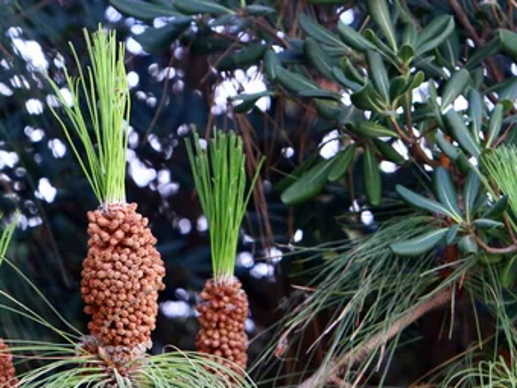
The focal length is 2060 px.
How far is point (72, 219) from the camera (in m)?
1.895
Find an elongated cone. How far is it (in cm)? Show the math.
Pixel: (122, 279)
Opposite edges: (119, 203), (125, 355)
Apparent span = √((125 − 119)² + (355 − 203)²) = 152 px
Physical span ≈ 8.3 cm
Distance from the camera = focal length × physical span / apparent span = 2060 × 8.3 / 152 = 112.5 cm
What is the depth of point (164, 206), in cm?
188.7
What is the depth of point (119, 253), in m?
1.128
